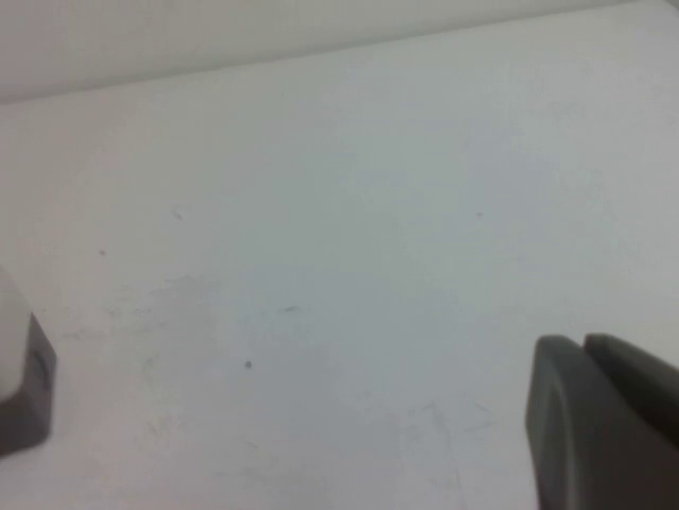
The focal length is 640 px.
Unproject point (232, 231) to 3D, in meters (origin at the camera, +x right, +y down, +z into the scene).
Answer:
(-0.068, -0.022, 0.444)

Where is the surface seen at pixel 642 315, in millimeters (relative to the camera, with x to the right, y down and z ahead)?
(154, 26, 320)

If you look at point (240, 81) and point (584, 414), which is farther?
point (240, 81)

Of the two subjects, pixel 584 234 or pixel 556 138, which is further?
pixel 556 138

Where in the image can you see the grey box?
(23,388)

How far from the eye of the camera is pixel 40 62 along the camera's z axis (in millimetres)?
690

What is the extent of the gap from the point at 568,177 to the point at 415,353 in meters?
0.183

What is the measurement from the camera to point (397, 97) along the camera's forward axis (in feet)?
1.872

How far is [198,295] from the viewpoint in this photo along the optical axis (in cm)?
39.3

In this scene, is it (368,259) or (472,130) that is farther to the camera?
(472,130)

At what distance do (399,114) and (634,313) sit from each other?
284 millimetres

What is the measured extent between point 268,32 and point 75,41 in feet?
0.664

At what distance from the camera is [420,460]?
0.277 m

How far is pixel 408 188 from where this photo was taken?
1.472ft

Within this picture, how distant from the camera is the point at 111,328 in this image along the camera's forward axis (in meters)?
0.383

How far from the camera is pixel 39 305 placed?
41.4 centimetres

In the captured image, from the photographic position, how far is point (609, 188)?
1.340ft

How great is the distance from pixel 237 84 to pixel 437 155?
0.891 feet
